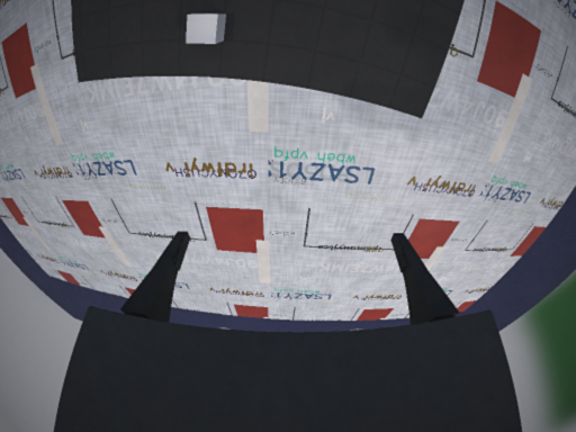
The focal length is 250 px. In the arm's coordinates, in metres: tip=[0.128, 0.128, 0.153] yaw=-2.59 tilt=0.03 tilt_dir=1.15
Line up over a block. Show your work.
Block: pixel (205, 28)
Spot straight below the gripper: (296, 82)
Error right in the image ≈ -0.096 m
Error up in the image ≈ 0.078 m
Image right, in the arm's axes = (cos(yaw), sin(yaw)) = (cos(-2.59), sin(-2.59)) = (-0.852, -0.524)
Image up, in the arm's axes = (-sin(yaw), cos(yaw)) = (0.524, -0.852)
Move = error right · image right + error up · image up = -0.096 · (-0.852, -0.524) + 0.078 · (0.524, -0.852) = (0.123, -0.016) m
Target = tip + move = (0.128, 0.128) + (0.123, -0.016) = (0.251, 0.112) m
Distance to move = √(0.123² + (-0.016)²) = 0.124 m
Lined up already (within 0.02 m)? 0.124 ≥ 0.02, so no
